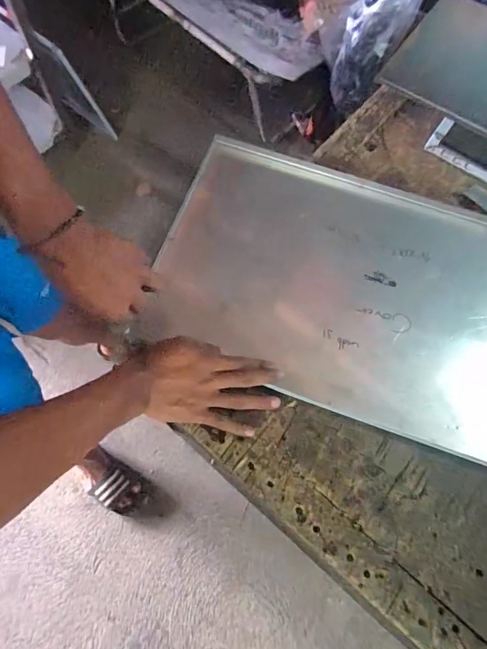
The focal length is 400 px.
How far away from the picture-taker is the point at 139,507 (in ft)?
3.78

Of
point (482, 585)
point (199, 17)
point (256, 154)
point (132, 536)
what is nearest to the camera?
point (482, 585)

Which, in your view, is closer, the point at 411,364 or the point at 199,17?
the point at 411,364

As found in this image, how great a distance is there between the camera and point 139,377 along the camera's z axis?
452mm

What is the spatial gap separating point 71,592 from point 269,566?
1.743 ft

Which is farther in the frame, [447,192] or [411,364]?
[447,192]

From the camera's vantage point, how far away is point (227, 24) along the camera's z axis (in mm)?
1521

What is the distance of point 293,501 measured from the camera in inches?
18.39

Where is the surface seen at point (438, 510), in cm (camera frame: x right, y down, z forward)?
(21.8, 20.7, 48.0)

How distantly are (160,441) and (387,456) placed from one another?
2.811 ft

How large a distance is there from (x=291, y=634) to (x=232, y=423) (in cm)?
93.6

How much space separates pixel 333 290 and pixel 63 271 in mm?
350

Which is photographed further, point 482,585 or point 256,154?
point 256,154

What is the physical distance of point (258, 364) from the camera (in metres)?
0.49

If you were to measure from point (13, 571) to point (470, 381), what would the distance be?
1.21 m

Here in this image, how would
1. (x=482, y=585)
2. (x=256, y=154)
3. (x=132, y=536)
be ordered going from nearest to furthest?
(x=482, y=585) < (x=256, y=154) < (x=132, y=536)

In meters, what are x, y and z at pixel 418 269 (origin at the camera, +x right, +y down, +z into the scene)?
(0.249, -0.081, 0.586)

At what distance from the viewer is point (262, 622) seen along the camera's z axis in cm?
111.0

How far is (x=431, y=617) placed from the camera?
1.452 feet

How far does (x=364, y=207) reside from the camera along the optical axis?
0.60 meters

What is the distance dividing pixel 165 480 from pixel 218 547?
23.0cm

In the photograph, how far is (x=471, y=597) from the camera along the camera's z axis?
1.498ft

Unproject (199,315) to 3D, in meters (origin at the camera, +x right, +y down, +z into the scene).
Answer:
(-0.059, -0.014, 0.525)
